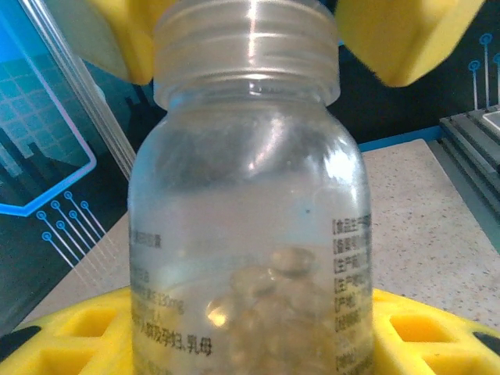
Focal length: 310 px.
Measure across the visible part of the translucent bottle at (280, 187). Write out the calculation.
True size: about 5.0 cm
Edges: (129, 189), (367, 186)
Size in the image = sqrt((367 - 129)^2 + (189 - 186)^2) = 238 px
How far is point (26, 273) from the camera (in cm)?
54.7
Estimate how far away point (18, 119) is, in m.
0.590
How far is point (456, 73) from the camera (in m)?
0.543
